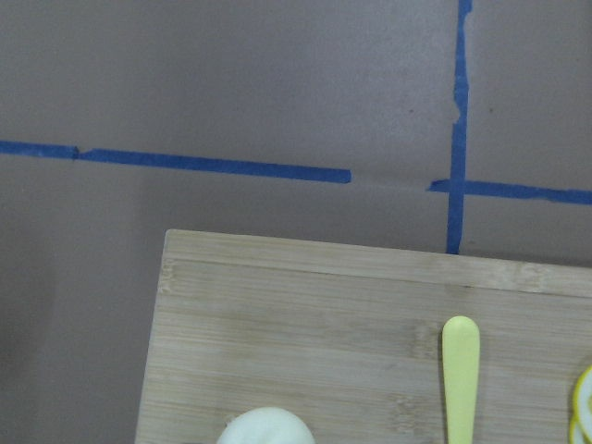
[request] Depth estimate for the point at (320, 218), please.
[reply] 28.9 cm
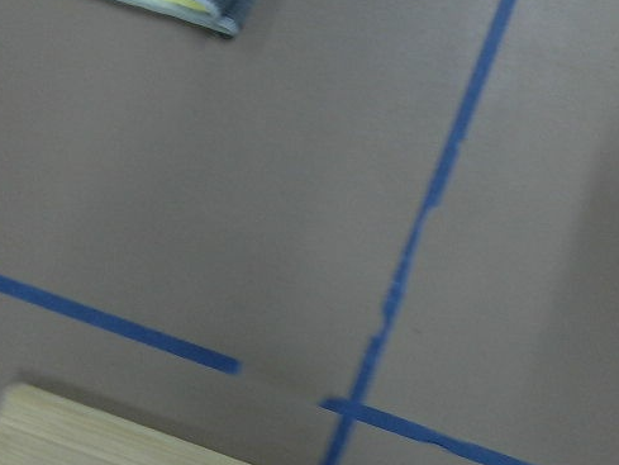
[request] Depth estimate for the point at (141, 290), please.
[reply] 35.9 cm
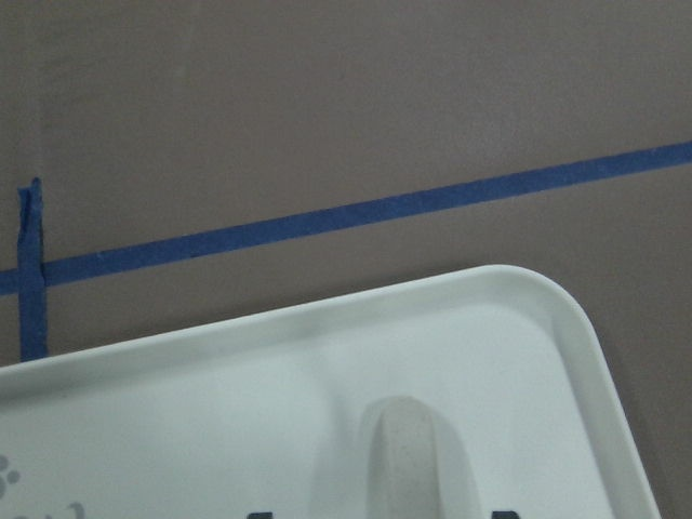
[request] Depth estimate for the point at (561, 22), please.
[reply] 22.6 cm
